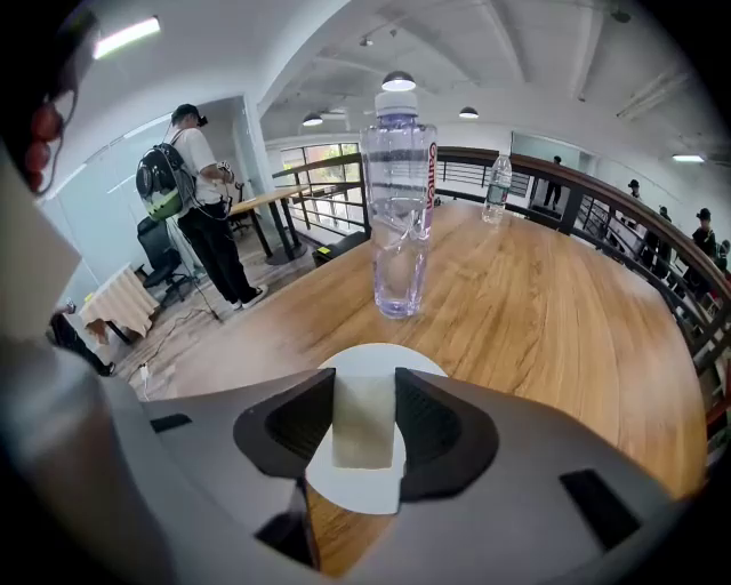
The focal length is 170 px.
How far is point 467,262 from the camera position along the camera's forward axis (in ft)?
1.014

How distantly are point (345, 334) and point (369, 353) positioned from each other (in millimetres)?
46

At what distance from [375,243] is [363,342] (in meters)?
0.114

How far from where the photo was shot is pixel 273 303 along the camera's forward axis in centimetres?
26.3

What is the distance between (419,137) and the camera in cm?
9.6

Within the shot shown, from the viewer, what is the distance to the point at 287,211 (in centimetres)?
183.1

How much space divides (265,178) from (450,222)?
2.921 metres

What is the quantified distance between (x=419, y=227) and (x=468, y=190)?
6331 mm

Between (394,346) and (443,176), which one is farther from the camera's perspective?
(443,176)

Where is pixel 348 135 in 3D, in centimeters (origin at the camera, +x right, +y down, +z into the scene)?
(-61.4, -511.9, 464.7)

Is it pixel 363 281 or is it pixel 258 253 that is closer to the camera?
pixel 363 281

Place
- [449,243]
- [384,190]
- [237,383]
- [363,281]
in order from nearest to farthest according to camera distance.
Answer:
[384,190] < [237,383] < [363,281] < [449,243]

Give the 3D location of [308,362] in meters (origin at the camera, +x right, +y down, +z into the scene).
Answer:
(-0.067, 0.085, 0.184)

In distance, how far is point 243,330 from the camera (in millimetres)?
223

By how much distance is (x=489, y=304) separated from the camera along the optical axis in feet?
0.739

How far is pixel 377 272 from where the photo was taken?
195 millimetres

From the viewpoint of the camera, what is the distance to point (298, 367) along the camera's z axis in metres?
0.180
